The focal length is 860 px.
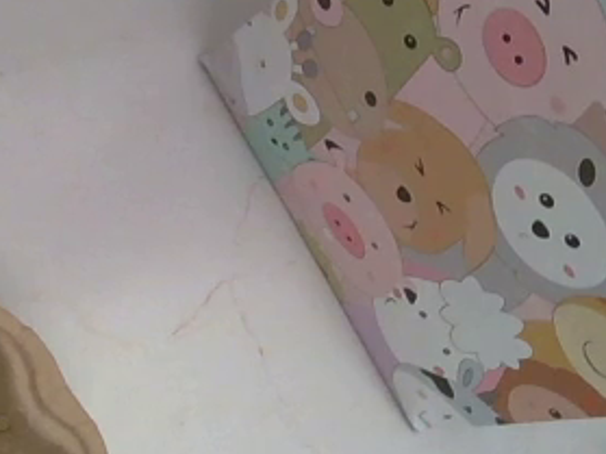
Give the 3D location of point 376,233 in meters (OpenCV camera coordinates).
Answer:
(0.030, 0.002, 0.368)

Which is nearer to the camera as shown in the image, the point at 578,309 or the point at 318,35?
the point at 578,309

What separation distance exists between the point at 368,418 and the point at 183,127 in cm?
16.2

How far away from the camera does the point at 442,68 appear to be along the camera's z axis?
1.009 ft

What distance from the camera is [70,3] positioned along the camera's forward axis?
37.1 cm

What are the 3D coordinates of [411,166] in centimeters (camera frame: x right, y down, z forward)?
(4.1, -2.4, 33.6)

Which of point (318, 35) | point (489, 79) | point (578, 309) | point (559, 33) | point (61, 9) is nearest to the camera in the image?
point (559, 33)

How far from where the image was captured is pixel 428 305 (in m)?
0.368

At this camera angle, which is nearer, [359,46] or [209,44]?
[359,46]

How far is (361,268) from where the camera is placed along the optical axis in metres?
0.389

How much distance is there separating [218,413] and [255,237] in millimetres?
83

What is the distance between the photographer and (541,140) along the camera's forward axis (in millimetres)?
292

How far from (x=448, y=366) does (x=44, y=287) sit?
0.575 ft

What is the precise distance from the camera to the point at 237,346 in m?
0.379

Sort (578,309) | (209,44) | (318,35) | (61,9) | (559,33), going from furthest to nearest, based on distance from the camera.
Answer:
(209,44) → (61,9) → (318,35) → (578,309) → (559,33)

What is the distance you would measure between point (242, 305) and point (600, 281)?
0.153 metres

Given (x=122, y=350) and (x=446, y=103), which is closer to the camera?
(x=446, y=103)

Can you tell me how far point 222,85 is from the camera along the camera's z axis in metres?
0.397

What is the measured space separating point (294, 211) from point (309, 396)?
85mm

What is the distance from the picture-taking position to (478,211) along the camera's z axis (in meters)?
0.324

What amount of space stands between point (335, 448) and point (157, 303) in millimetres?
108

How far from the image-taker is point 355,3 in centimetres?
32.4

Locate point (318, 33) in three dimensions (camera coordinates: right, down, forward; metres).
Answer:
(0.006, -0.077, 0.342)
